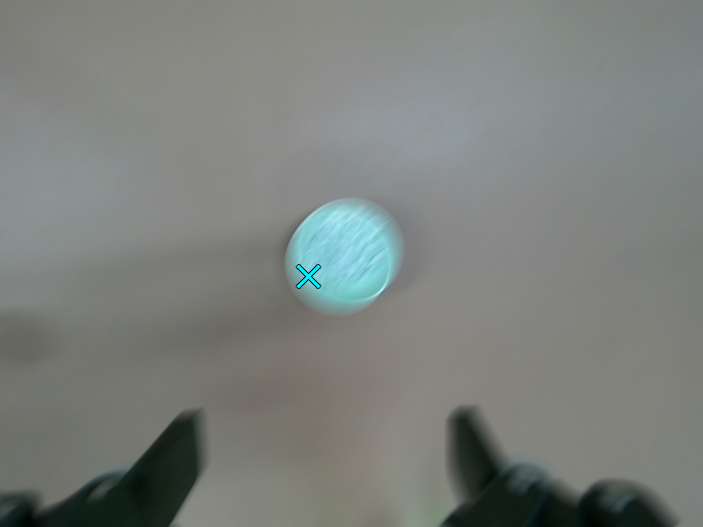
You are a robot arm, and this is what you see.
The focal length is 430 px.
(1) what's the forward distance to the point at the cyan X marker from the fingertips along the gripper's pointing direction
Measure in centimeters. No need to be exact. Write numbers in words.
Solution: Forty-one centimetres
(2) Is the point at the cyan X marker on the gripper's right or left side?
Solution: Left
